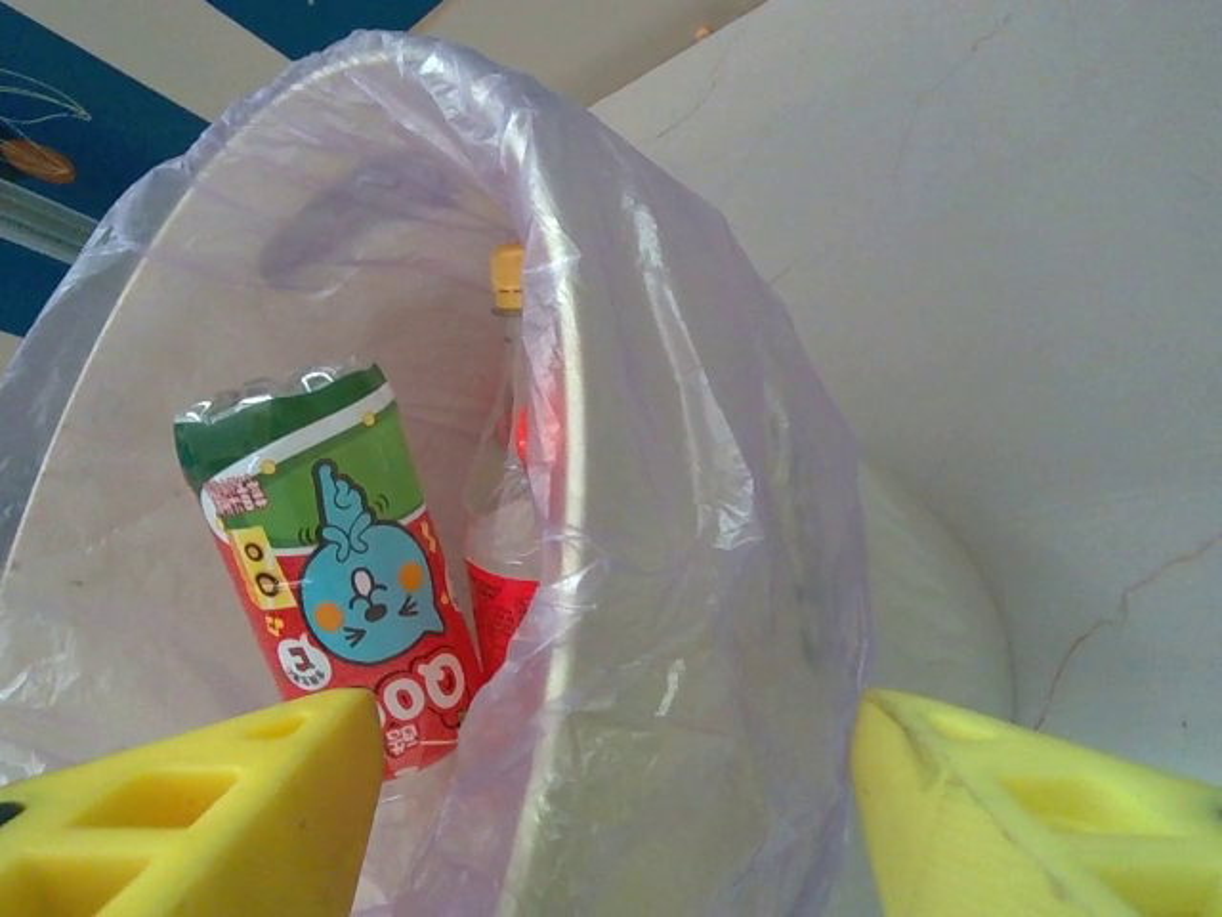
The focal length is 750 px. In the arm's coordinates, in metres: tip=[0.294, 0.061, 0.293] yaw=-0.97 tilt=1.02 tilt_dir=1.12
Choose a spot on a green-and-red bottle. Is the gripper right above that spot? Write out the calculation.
Green-and-red bottle: at (323, 553)
Going straight down, the gripper lands at: (618, 726)
Error right in the image ~ -0.125 m
Error up in the image ~ 0.046 m
Image right, in the arm's axes = (cos(yaw), sin(yaw)) = (cos(-0.97), sin(-0.97)) = (0.565, -0.825)
Image up, in the arm's axes = (-sin(yaw), cos(yaw)) = (0.825, 0.565)
Move = error right * image right + error up * image up = -0.125 * (0.565, -0.825) + 0.046 * (0.825, 0.565) = (-0.033, 0.129) m
Target = tip + move = (0.294, 0.061) + (-0.033, 0.129) = (0.261, 0.190) m
Distance to move = sqrt((-0.033)**2 + 0.129**2) = 0.133 m
Lined up (within 0.02 m)? 0.133 >= 0.02, so no
